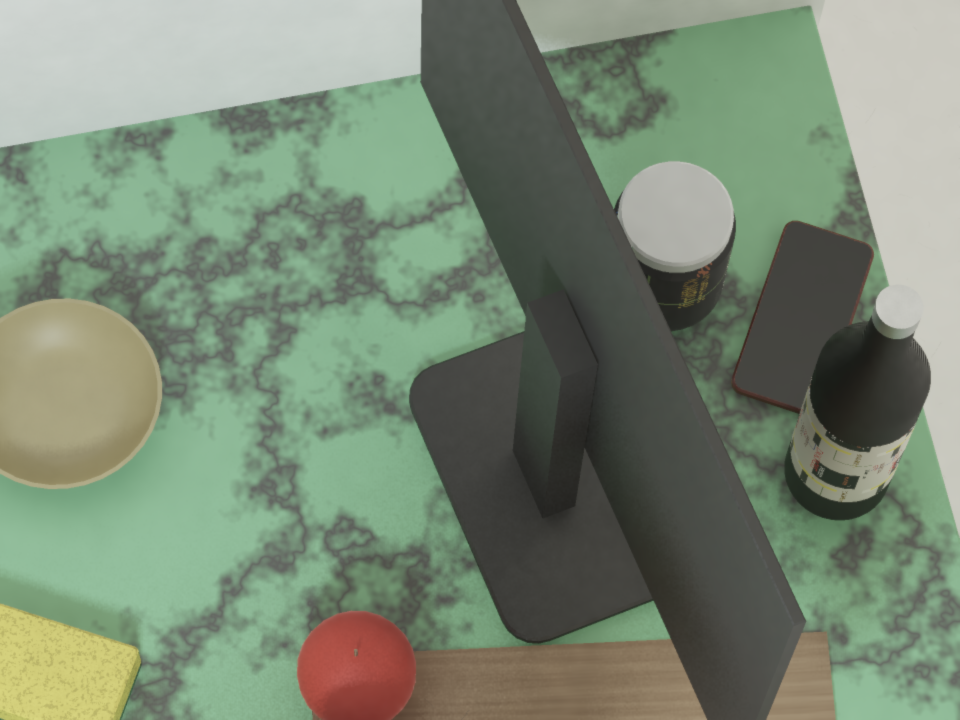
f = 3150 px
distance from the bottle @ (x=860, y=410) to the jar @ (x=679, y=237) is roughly 0.21 m
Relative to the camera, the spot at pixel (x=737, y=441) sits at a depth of 2.25 m.
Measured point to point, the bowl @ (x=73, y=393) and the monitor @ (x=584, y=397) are 0.43 m apart.
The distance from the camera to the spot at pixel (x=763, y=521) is 2.23 m.
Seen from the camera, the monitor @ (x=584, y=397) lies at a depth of 2.02 m.
